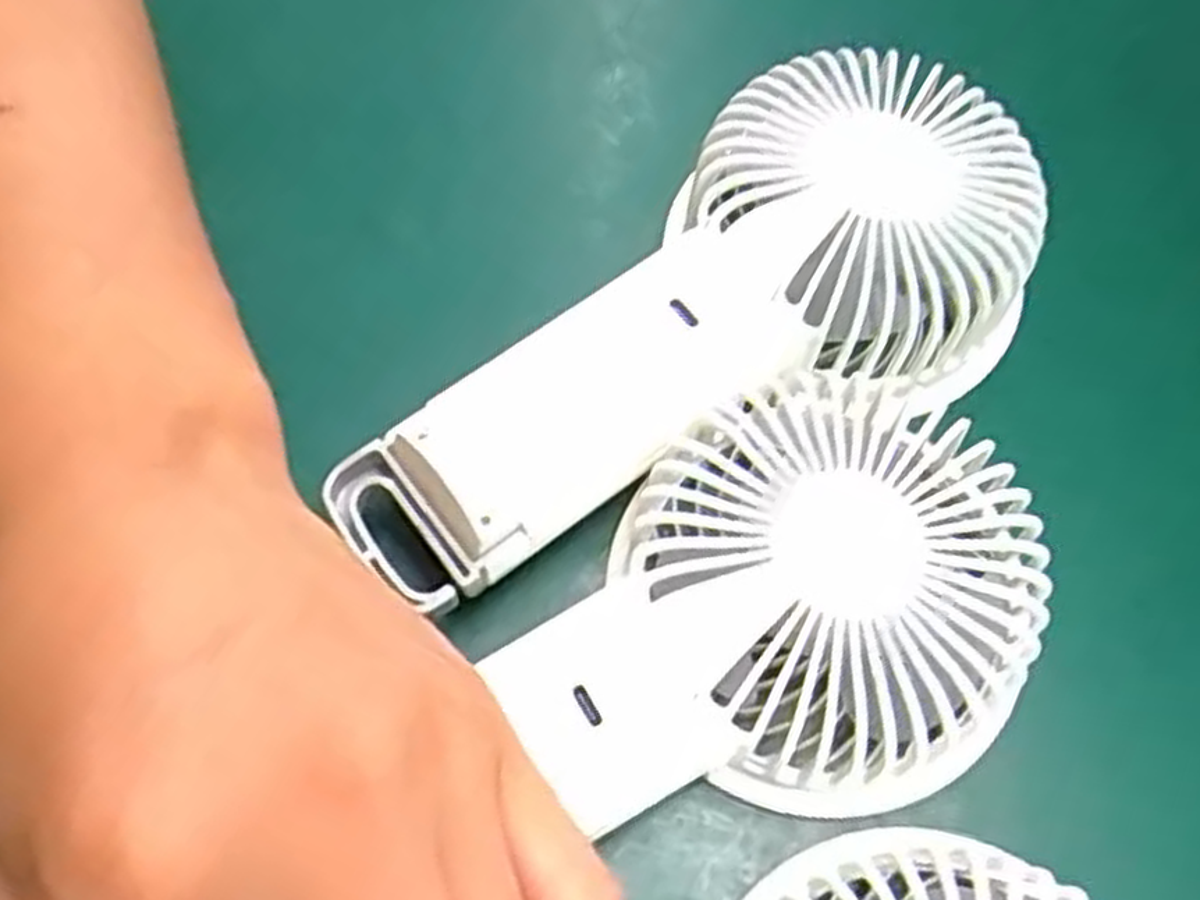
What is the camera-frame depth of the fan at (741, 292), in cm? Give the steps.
Opposite edges: (427, 615), (987, 95)
True size across the view ≈ 16.9 cm
Apparent size = √((987 - 427)² + (615 - 95)²) = 764 px
Focal length ≈ 1090 px
Depth = focal length × true size / apparent size = 1090 × 16.9 / 764 = 24.1 cm
